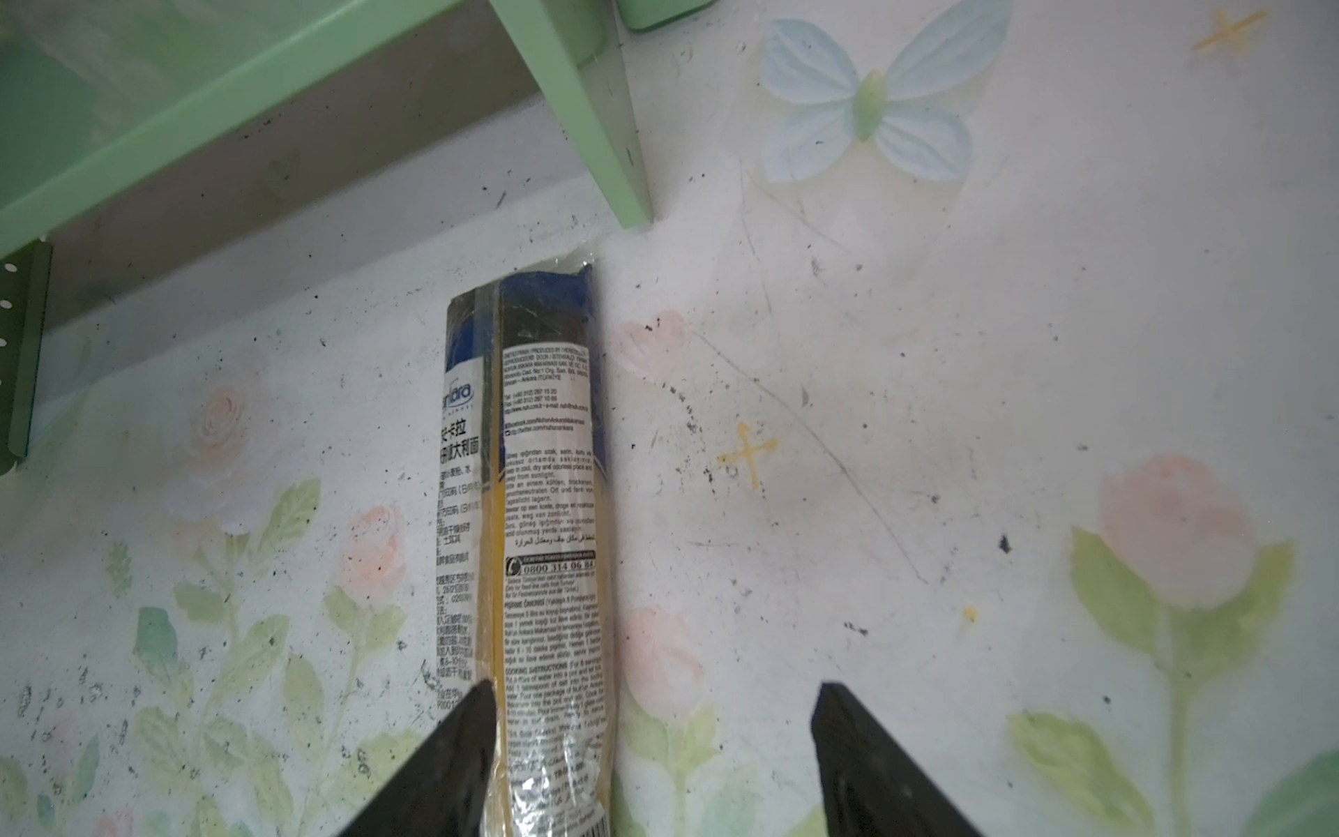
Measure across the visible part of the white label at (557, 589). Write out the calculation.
Physical size ≈ 3.5 cm
Edges: (503, 591), (597, 588)
Size in pixels = √((597 - 503)² + (591 - 588)²) = 94 px
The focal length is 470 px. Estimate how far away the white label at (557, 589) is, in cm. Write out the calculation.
Depth = focal length × physical size / size in pixels = 470 × 3.5 / 94 = 17.5 cm
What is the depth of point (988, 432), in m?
0.172
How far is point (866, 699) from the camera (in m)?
0.170
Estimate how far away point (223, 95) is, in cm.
13.2
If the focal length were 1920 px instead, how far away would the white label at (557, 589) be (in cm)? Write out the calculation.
Depth = focal length × physical size / size in pixels = 1920 × 3.5 / 94 = 71.5 cm
